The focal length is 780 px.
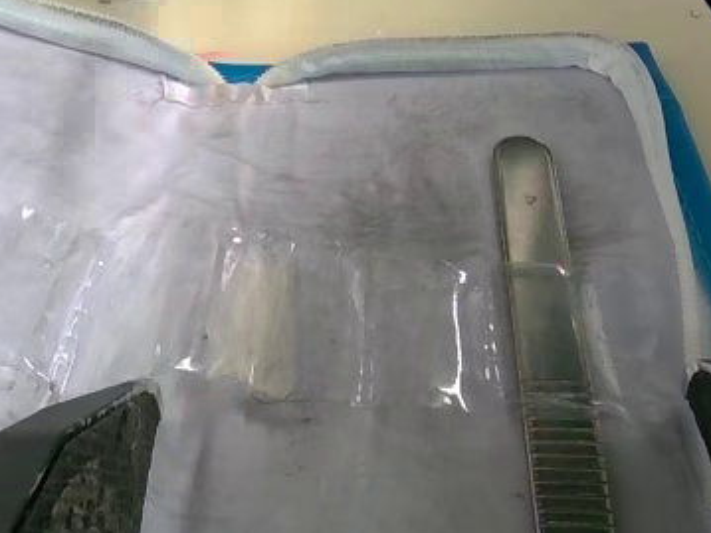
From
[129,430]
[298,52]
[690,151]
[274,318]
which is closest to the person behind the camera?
[129,430]

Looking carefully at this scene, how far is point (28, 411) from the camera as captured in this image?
102 millimetres

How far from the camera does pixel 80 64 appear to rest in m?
0.163

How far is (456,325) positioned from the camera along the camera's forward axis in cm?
11.5

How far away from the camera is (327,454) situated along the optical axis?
3.94 inches

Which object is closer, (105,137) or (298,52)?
(105,137)

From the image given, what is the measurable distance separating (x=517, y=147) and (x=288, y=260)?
0.049 meters

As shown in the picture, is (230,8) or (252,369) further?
(230,8)

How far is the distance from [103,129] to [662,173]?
10.2cm

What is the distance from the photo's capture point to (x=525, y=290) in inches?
4.69

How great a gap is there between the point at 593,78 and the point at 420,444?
0.094 meters

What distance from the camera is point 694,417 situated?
101mm

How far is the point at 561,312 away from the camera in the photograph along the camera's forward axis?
116mm

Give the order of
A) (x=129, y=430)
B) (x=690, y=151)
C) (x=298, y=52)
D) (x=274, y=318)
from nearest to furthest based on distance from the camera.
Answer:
(x=129, y=430)
(x=274, y=318)
(x=690, y=151)
(x=298, y=52)

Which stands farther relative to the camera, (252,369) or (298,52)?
(298,52)

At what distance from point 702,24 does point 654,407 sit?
0.120 m

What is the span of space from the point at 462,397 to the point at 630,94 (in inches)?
3.15

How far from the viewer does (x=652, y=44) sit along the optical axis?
17.9cm

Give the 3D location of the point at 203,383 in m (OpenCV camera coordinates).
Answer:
(-0.021, 0.016, 0.108)

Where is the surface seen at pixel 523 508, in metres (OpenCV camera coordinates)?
(0.021, 0.029, 0.094)

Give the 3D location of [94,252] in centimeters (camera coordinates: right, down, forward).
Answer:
(-4.2, -0.2, 12.5)

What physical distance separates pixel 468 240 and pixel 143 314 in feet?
0.173

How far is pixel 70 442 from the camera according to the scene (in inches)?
2.87
